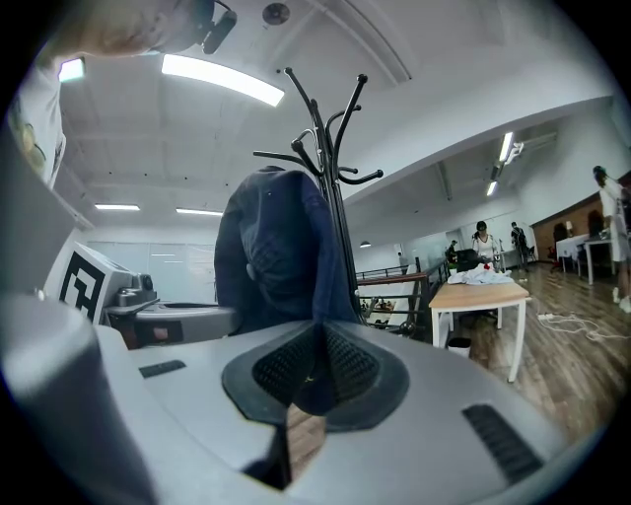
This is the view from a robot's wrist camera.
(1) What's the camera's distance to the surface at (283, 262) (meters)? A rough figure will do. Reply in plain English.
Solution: Along the camera's viewing axis, the surface at (283, 262) is 0.12 meters out.
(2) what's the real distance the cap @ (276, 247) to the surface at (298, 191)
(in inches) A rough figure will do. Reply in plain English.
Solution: Measured in 3D, the distance from the cap @ (276, 247) to the surface at (298, 191) is 2 inches.
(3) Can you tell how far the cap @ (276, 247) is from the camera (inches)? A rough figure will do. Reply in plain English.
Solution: The depth of the cap @ (276, 247) is 5 inches.
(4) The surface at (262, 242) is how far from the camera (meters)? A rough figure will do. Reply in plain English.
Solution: From where the picture was taken, the surface at (262, 242) is about 0.12 meters away.
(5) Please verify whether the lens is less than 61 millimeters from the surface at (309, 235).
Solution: no
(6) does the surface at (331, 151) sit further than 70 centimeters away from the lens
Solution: no
